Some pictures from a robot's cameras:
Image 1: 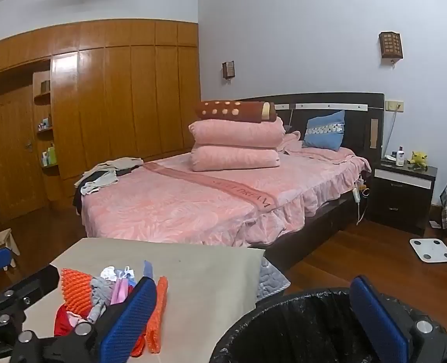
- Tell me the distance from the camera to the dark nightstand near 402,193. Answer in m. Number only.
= 1.35
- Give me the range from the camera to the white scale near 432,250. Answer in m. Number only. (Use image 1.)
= 1.06
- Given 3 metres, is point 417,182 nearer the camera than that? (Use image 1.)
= Yes
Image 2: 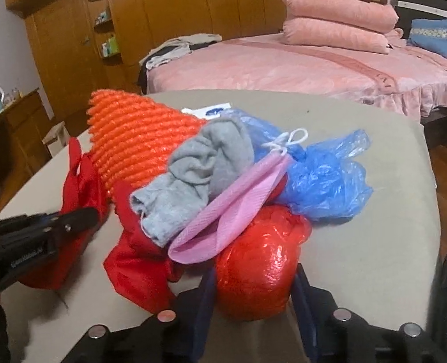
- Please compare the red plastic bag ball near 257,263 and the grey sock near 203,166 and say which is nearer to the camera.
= red plastic bag ball
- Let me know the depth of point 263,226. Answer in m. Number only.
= 0.12
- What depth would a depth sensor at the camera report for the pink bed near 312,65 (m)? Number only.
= 0.73
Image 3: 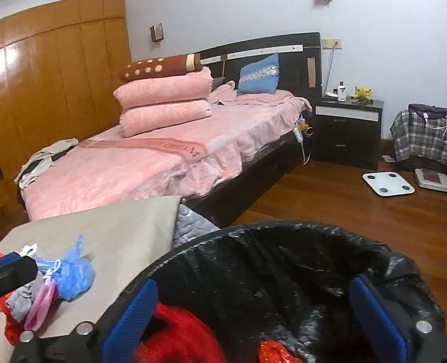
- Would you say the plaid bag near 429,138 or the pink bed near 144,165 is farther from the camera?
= plaid bag
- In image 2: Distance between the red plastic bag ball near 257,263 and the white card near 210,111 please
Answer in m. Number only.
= 0.15
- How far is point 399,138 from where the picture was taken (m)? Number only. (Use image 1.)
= 1.59
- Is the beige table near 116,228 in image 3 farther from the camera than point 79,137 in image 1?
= No
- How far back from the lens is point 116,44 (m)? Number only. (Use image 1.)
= 2.75
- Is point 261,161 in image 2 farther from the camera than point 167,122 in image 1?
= No
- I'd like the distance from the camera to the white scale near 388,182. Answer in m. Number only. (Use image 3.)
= 1.26
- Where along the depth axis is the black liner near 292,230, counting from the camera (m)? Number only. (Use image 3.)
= 0.30
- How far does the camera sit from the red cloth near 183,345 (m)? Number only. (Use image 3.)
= 0.22
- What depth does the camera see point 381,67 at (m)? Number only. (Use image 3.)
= 1.40
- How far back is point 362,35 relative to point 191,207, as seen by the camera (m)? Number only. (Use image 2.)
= 0.82
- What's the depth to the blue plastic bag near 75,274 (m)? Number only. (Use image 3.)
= 0.27
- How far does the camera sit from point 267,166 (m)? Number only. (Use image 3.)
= 1.36
